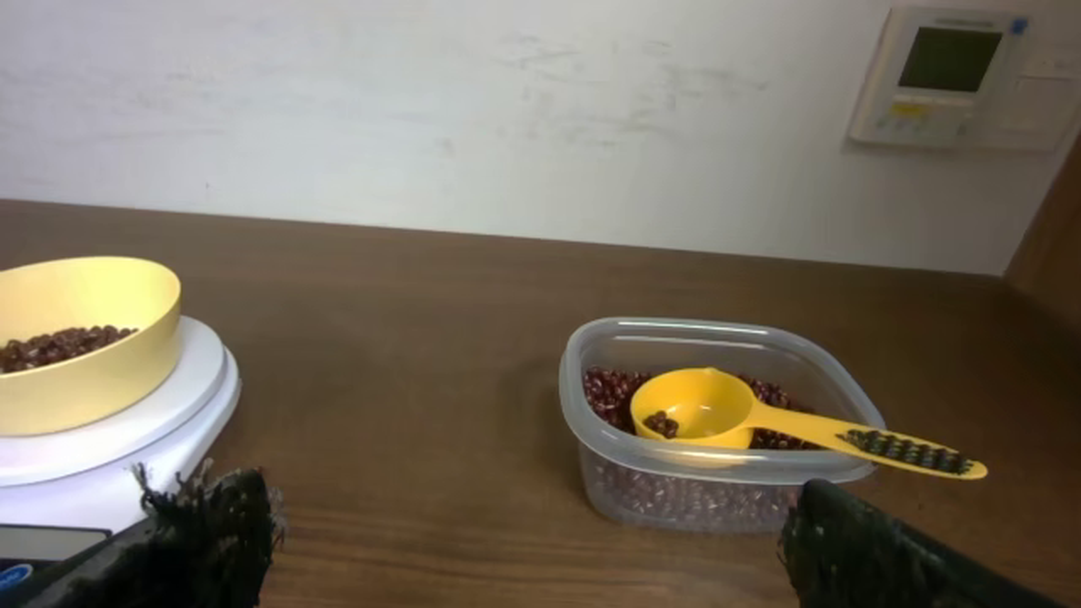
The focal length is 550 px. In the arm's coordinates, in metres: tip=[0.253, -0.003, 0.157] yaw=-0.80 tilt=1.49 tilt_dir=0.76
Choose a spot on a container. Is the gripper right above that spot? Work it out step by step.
Container: at (701, 490)
Where the gripper would land: below the picture
Gap right in the picture ≈ 0.087 m
Gap up in the picture ≈ 0.120 m
Picture right, in the arm's axes = (cos(yaw), sin(yaw)) = (cos(-0.80), sin(-0.80)) = (0.697, -0.717)
Picture up, in the arm's axes = (-sin(yaw), cos(yaw)) = (0.717, 0.697)
Move = gap right × picture right + gap up × picture up = 0.087 × (0.697, -0.717) + 0.120 × (0.717, 0.697) = (0.147, 0.021) m
Goal = tip + move = (0.253, -0.003) + (0.147, 0.021) = (0.400, 0.018) m
Distance to move = √(0.147² + 0.021²) = 0.148 m
Lined up (within 0.02 m)? 0.148 ≥ 0.02, so no
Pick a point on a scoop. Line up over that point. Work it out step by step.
Scoop: at (762, 414)
Where the gripper would land: below the picture
Gap right in the picture ≈ 0.119 m
Gap up in the picture ≈ 0.147 m
Picture right, in the arm's axes = (cos(yaw), sin(yaw)) = (cos(-0.80), sin(-0.80)) = (0.697, -0.717)
Picture up, in the arm's axes = (-sin(yaw), cos(yaw)) = (0.717, 0.697)
Move = gap right × picture right + gap up × picture up = 0.119 × (0.697, -0.717) + 0.147 × (0.717, 0.697) = (0.188, 0.017) m
Goal = tip + move = (0.253, -0.003) + (0.188, 0.017) = (0.441, 0.014) m
Distance to move = √(0.188² + 0.017²) = 0.189 m
Already lined up (within 0.02 m)? 0.189 ≥ 0.02, so no
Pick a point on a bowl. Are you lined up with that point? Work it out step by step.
Bowl: at (76, 338)
Where the gripper would land: below the picture
Gap right in the picture ≈ -0.262 m
Gap up in the picture ≈ 0.198 m
Picture right, in the arm's axes = (cos(yaw), sin(yaw)) = (cos(-0.80), sin(-0.80)) = (0.697, -0.717)
Picture up, in the arm's axes = (-sin(yaw), cos(yaw)) = (0.717, 0.697)
Move = gap right × picture right + gap up × picture up = -0.262 × (0.697, -0.717) + 0.198 × (0.717, 0.697) = (-0.041, 0.326) m
Goal = tip + move = (0.253, -0.003) + (-0.041, 0.326) = (0.212, 0.323) m
Distance to move = √((-0.041)² + 0.326²) = 0.329 m
Lined up (within 0.02 m)? 0.329 ≥ 0.02, so no
